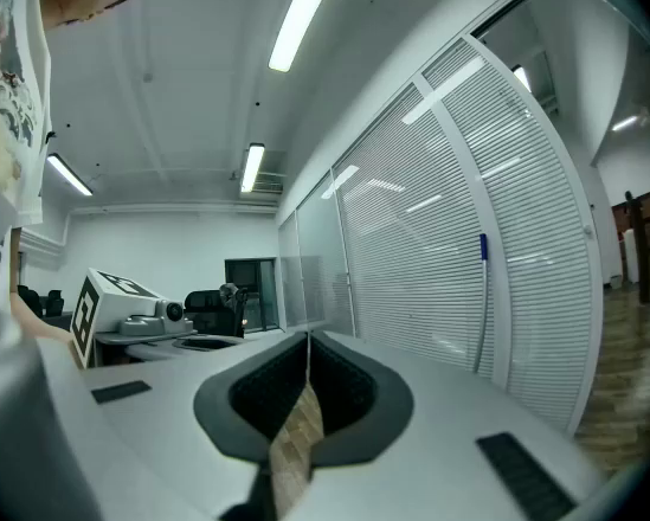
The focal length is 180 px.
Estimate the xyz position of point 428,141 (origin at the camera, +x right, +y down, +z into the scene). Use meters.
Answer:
(0.717, -0.783, 0.977)

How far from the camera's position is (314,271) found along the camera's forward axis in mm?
2601

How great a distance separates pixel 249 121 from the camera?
2.346m

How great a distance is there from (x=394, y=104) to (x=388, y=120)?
0.140 m

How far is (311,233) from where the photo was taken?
8.512ft

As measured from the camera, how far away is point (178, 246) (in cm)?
319.4

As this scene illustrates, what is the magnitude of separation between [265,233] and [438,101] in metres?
4.156

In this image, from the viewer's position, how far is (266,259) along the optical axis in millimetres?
4375

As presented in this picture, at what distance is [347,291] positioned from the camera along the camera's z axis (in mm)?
1938

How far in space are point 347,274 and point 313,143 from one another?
6.452 ft

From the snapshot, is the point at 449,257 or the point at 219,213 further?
the point at 219,213

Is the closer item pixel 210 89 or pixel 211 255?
pixel 210 89

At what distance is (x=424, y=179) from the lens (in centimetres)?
106.8

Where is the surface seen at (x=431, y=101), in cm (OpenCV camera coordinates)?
(75.7, -105.0, 85.2)

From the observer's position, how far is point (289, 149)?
125.76 inches

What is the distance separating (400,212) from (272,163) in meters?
3.390

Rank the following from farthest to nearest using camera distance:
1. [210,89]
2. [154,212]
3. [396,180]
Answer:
1. [154,212]
2. [210,89]
3. [396,180]

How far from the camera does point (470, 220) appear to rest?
85.4cm

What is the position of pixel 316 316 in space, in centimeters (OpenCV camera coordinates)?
(-11.6, 84.1, 262.3)

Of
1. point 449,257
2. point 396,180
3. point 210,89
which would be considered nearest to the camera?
point 449,257

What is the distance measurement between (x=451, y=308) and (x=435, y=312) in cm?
12.3

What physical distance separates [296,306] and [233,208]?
8.552 feet

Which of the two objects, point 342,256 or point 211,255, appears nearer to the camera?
point 342,256
